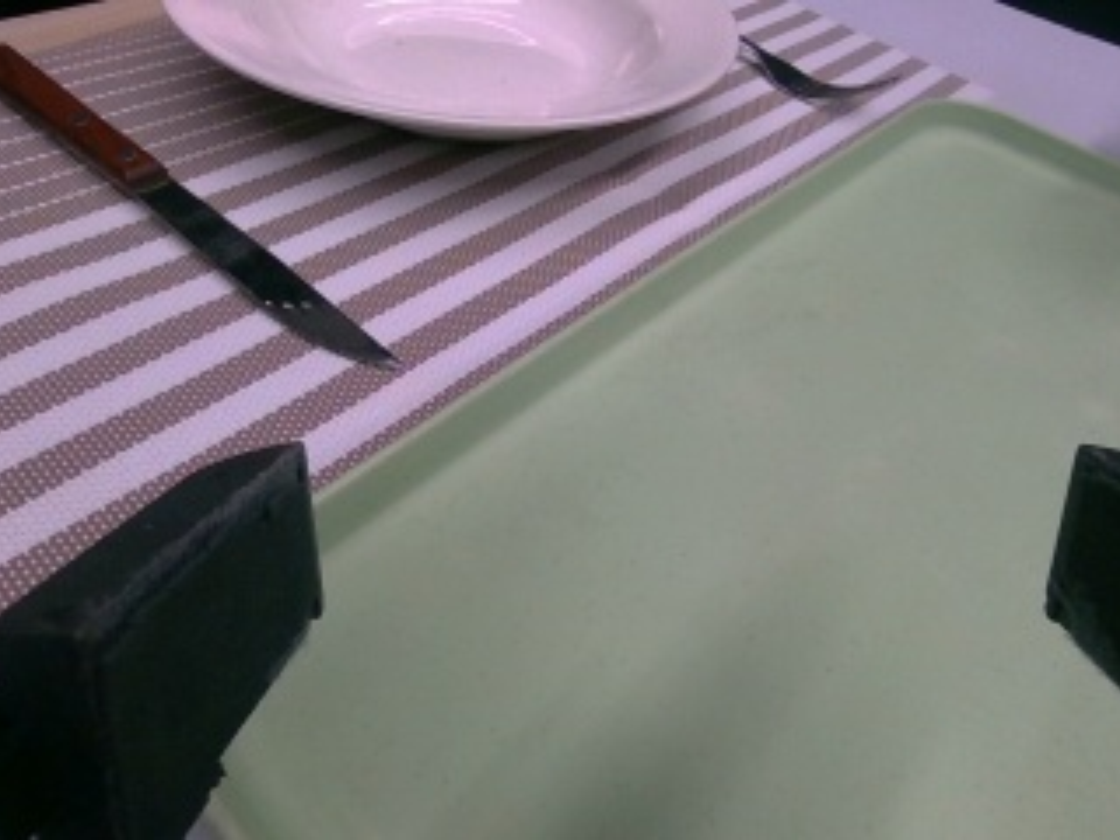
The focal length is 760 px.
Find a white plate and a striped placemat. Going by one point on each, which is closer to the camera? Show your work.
White plate: pixel (460, 68), depth ≈ 30.2 cm
Striped placemat: pixel (82, 372), depth ≈ 18.7 cm
Comparison: 18.7 < 30.2
Closer: striped placemat
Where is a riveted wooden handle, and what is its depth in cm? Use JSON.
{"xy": [47, 103], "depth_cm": 24.5}
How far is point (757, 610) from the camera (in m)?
0.167
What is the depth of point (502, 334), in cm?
21.7
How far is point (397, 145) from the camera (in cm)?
27.4
